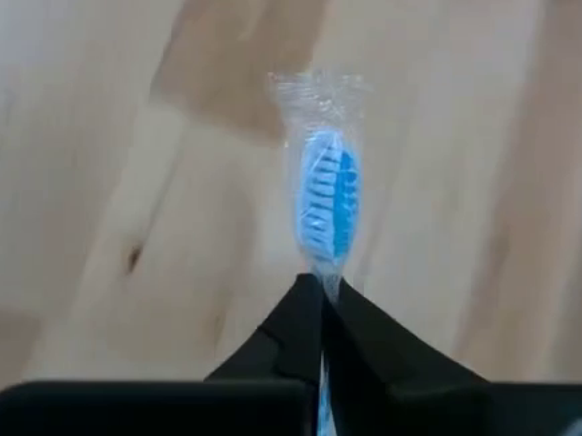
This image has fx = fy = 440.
Estimate the true distance between the point at (67, 114) and the point at (110, 195). Roughly is fine.
Answer:
About 3 centimetres, straight-line.
The point at (67, 114) or the point at (185, 404), farther from camera?
Answer:
The point at (67, 114) sits farther back.
Find the distance between the point at (535, 35) and the camera. Roughly is fine.
Answer:
It's roughly 18 centimetres from the lens.
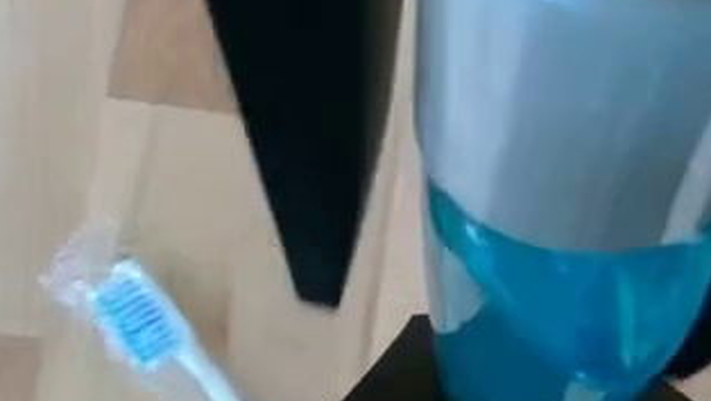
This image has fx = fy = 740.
Estimate the true distance between the point at (103, 46) and the point at (109, 282). Roughly is fine.
Answer:
About 7 centimetres, straight-line.
Find the distance between the point at (103, 46) and the camera. Roughly is fine.
Answer:
It's roughly 23 centimetres from the lens.
